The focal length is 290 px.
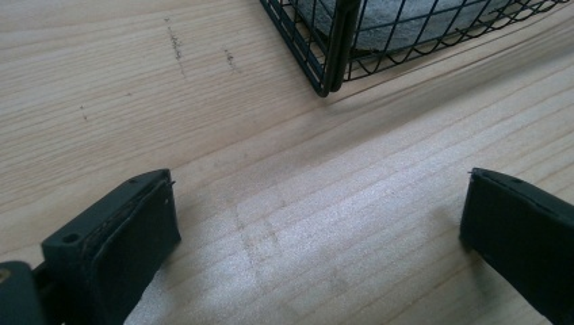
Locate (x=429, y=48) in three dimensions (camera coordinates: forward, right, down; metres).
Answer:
(0.134, 0.066, -0.053)

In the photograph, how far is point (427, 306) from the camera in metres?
0.09

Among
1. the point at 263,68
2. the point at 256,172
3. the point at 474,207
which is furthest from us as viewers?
the point at 263,68

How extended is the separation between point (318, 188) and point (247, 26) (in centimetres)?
8.9

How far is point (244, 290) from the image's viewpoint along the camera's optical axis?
0.09 metres

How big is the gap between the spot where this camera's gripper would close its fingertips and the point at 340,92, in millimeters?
40

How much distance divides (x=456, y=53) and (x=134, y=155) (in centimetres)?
14.5

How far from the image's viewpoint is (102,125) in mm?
117

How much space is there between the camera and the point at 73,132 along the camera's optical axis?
0.378 feet

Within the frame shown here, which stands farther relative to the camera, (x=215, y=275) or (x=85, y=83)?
(x=85, y=83)

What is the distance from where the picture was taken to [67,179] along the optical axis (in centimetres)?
10.6

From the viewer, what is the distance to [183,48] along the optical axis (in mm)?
135

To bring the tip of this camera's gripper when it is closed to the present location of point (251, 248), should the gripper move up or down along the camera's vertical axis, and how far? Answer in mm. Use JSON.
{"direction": "down", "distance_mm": 21}

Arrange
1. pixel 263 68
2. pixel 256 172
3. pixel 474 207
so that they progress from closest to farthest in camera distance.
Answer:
1. pixel 474 207
2. pixel 256 172
3. pixel 263 68

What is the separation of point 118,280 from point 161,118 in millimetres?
72

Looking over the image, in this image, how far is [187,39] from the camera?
13.7cm

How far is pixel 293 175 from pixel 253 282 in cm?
3.8

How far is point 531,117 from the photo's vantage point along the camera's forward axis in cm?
11.7

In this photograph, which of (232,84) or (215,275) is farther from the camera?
(232,84)

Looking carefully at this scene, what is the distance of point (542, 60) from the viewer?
131 millimetres

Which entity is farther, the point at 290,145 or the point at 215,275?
the point at 290,145

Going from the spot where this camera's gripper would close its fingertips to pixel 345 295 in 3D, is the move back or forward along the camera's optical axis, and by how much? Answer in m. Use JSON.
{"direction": "back", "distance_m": 0.024}

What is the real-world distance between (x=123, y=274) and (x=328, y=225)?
0.200ft

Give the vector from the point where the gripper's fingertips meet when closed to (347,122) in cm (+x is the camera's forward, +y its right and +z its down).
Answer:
(0.4, 1.4, -2.3)

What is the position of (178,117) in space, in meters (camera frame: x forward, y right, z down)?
(0.118, -0.044, -0.018)

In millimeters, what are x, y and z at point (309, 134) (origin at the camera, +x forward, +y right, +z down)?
(115, 9, -11)
